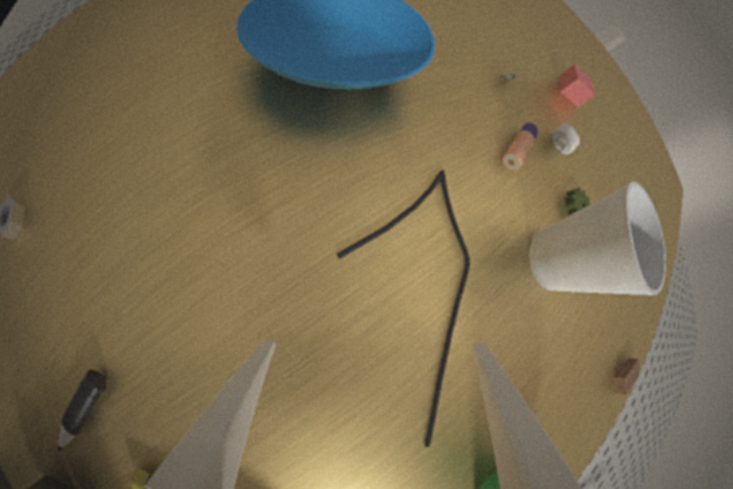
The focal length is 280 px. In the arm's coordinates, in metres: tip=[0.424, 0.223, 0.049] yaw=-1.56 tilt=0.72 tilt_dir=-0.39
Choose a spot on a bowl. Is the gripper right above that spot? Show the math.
Bowl: pixel (336, 34)
Going straight down, the gripper lands at: (350, 336)
Gap right in the picture ≈ -0.029 m
Gap up in the picture ≈ 0.261 m
Picture right, in the arm's axes = (cos(yaw), sin(yaw)) = (cos(-1.56), sin(-1.56)) = (0.011, -1.000)
Picture up, in the arm's axes = (-sin(yaw), cos(yaw)) = (1.000, 0.011)
Move = gap right * picture right + gap up * picture up = -0.029 * (0.011, -1.000) + 0.261 * (1.000, 0.011) = (0.261, 0.032) m
Goal = tip + move = (0.424, 0.223) + (0.261, 0.032) = (0.685, 0.255) m
Length of the move = sqrt(0.261^2 + 0.032^2) = 0.263 m
Lined up (within 0.02 m)? 0.263 >= 0.02, so no
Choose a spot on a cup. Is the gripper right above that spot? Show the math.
Cup: pixel (604, 247)
Going straight down, the gripper lands at: (350, 336)
Gap right in the picture ≈ 0.149 m
Gap up in the picture ≈ 0.052 m
Picture right, in the arm's axes = (cos(yaw), sin(yaw)) = (cos(-1.56), sin(-1.56)) = (0.011, -1.000)
Picture up, in the arm's axes = (-sin(yaw), cos(yaw)) = (1.000, 0.011)
Move = gap right * picture right + gap up * picture up = 0.149 * (0.011, -1.000) + 0.052 * (1.000, 0.011) = (0.054, -0.148) m
Goal = tip + move = (0.424, 0.223) + (0.054, -0.148) = (0.478, 0.075) m
Length of the move = sqrt(0.054^2 + (-0.148)^2) = 0.158 m
Lined up (within 0.02 m)? 0.158 >= 0.02, so no
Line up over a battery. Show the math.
Battery: pixel (520, 146)
Going straight down, the gripper lands at: (350, 336)
Gap right in the picture ≈ 0.148 m
Gap up in the picture ≈ 0.161 m
Picture right, in the arm's axes = (cos(yaw), sin(yaw)) = (cos(-1.56), sin(-1.56)) = (0.011, -1.000)
Picture up, in the arm's axes = (-sin(yaw), cos(yaw)) = (1.000, 0.011)
Move = gap right * picture right + gap up * picture up = 0.148 * (0.011, -1.000) + 0.161 * (1.000, 0.011) = (0.163, -0.146) m
Goal = tip + move = (0.424, 0.223) + (0.163, -0.146) = (0.587, 0.077) m
Length of the move = sqrt(0.163^2 + (-0.146)^2) = 0.219 m
Lined up to begin with (within 0.02 m)? 0.219 >= 0.02, so no
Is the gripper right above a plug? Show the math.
Plug: pixel (565, 139)
Going straight down, the gripper lands at: (350, 336)
Gap right in the picture ≈ 0.230 m
Gap up in the picture ≈ 0.199 m
Picture right, in the arm's axes = (cos(yaw), sin(yaw)) = (cos(-1.56), sin(-1.56)) = (0.011, -1.000)
Picture up, in the arm's axes = (-sin(yaw), cos(yaw)) = (1.000, 0.011)
Move = gap right * picture right + gap up * picture up = 0.230 * (0.011, -1.000) + 0.199 * (1.000, 0.011) = (0.202, -0.228) m
Goal = tip + move = (0.424, 0.223) + (0.202, -0.228) = (0.626, -0.005) m
Length of the move = sqrt(0.202^2 + (-0.228)^2) = 0.305 m
Lined up (within 0.02 m)? 0.305 >= 0.02, so no
